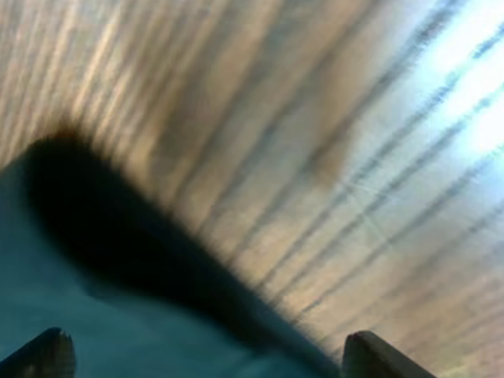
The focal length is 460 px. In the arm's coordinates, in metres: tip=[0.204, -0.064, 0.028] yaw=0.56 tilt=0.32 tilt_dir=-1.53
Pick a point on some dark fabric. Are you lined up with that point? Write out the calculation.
Dark fabric: at (27, 266)
Spot straight below the gripper: (230, 225)
Error right in the picture ≈ -0.066 m
Error up in the picture ≈ -0.030 m
Picture right, in the arm's axes = (cos(yaw), sin(yaw)) = (cos(0.56), sin(0.56)) = (0.847, 0.531)
Picture up, in the arm's axes = (-sin(yaw), cos(yaw)) = (-0.531, 0.847)
Move = error right × picture right + error up × picture up = -0.066 × (0.847, 0.531) + (-0.030) × (-0.531, 0.847) = (-0.040, -0.060) m
Target = tip + move = (0.204, -0.064) + (-0.040, -0.060) = (0.164, -0.124) m
Distance to move = √((-0.040)² + (-0.060)²) = 0.072 m
Lined up (within 0.02 m)? 0.072 ≥ 0.02, so no
